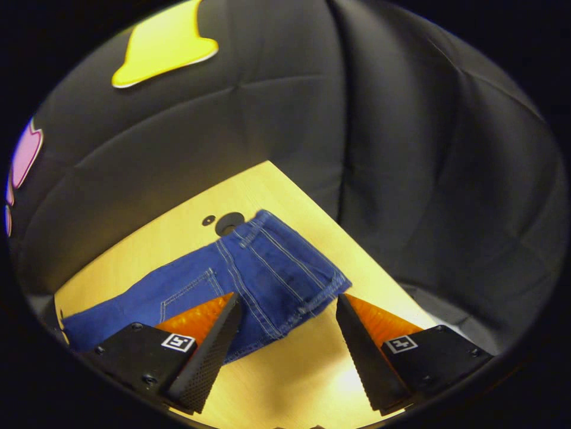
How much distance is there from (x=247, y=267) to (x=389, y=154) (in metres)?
0.478

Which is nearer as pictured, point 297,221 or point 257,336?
point 257,336

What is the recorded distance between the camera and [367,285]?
0.187 meters

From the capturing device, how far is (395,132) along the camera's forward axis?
0.387m

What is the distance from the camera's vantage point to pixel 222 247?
0.845ft

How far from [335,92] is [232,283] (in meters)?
0.519

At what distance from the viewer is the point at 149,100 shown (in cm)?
18.4

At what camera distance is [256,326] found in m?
0.162

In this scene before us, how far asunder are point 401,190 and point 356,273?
0.415m

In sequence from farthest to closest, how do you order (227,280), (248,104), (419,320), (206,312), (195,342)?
(248,104)
(227,280)
(419,320)
(206,312)
(195,342)

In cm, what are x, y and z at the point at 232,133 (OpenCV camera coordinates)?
(-10.1, -17.8, 32.6)

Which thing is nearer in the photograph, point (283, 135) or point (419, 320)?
point (419, 320)

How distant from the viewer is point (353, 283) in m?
0.192

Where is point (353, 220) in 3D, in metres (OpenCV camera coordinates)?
(0.263, 0.027, 0.707)

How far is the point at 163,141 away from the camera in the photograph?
9.86 inches

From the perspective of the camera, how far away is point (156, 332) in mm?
55

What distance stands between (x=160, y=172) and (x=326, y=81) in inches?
16.94
